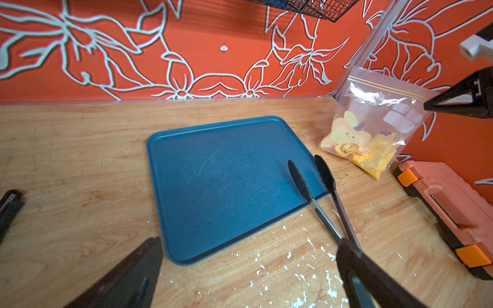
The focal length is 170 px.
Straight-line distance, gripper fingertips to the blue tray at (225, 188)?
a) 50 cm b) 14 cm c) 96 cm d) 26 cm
d
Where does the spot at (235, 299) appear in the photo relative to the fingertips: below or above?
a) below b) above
a
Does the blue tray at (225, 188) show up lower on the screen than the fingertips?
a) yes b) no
b
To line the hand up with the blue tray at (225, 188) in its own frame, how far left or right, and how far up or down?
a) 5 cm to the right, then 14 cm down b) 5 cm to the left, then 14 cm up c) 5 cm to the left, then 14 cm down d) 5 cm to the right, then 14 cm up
c
